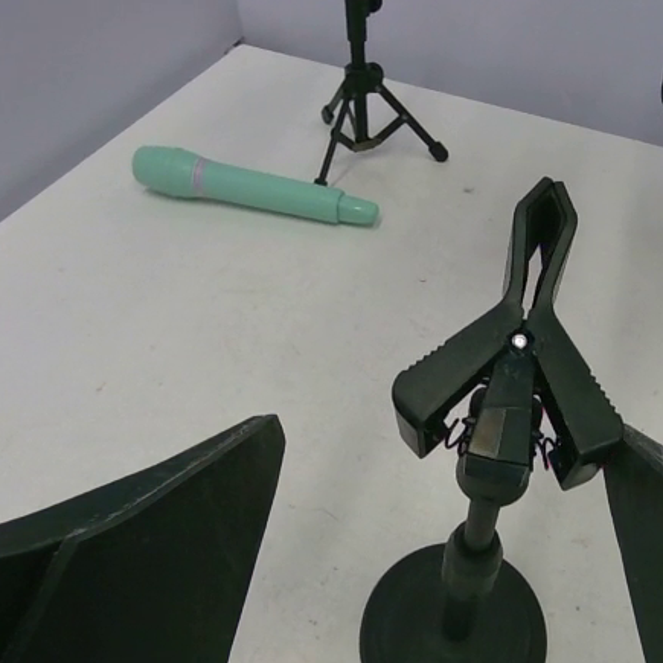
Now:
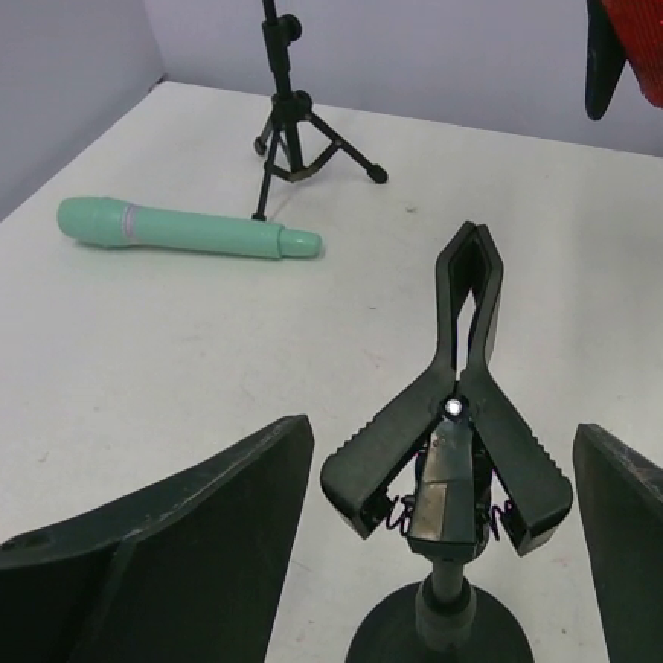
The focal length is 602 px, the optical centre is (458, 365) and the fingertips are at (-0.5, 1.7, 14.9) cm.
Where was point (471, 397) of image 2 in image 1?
[537, 333]
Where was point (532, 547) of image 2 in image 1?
[578, 480]
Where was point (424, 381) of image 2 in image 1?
[494, 315]
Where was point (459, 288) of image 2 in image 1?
[531, 238]
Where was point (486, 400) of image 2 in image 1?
[550, 337]
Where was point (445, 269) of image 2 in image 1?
[523, 214]
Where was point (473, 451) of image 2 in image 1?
[534, 383]
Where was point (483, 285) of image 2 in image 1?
[557, 235]
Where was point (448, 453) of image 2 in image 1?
[510, 381]
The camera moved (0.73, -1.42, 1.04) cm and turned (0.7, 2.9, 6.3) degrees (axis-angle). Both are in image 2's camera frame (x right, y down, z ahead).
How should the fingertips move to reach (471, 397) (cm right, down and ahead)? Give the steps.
In image 1: (537, 333)
Lens distortion: small
Without the rotation = (537, 333) rotated by (-0.7, -2.9, -6.3) degrees = (503, 334)
Parallax in y = 334 − 397 = -63 px
Pixels from centre = 334 − 365 = -31 px
Depth = (focal length × move down − pixels from centre × move ahead) / parallax = (602 × (-1.42) − (-31) × 1.04) / (-63) = (-854.84 − (-32.24)) / (-63) = -822.6 / (-63) = 13.1 cm
Right of the camera = (x − centre x) × depth / focal length = (471 − 458) × 13.1 / 602 = 0.3 cm
Down from the camera = (y − centre y) × depth / focal length = (397 − 365) × 13.1 / 602 = 0.7 cm
From the fingertips = (right, down, depth) − fingertips = (0.3, 0.7, 13.1) − (-0.5, 1.7, 14.9) = (0.8, -1.0, -1.8) cm
Between the fingers? no
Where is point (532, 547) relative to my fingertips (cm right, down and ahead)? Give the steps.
In image 1: (578, 480)
Lens distortion: small
Without the rotation = (578, 480) rotated by (-0.7, -2.9, -6.3) degrees = (559, 474)
Parallax in y = 474 − 547 = -73 px
Pixels from centre = 474 − 365 = 109 px
Depth = (focal length × move down − pixels from centre × move ahead) / parallax = (602 × (-1.42) − 109 × 1.04) / (-73) = (-854.84 − 113.36) / (-73) = -968.2 / (-73) = 13.3 cm
Right of the camera = (x − centre x) × depth / focal length = (532 − 458) × 13.3 / 602 = 1.6 cm
Down from the camera = (y − centre y) × depth / focal length = (547 − 365) × 13.3 / 602 = 4.0 cm
From the fingertips = (right, down, depth) − fingertips = (1.6, 4.0, 13.3) − (-0.5, 1.7, 14.9) = (2.1, 2.3, -1.6) cm
Between the fingers? maybe
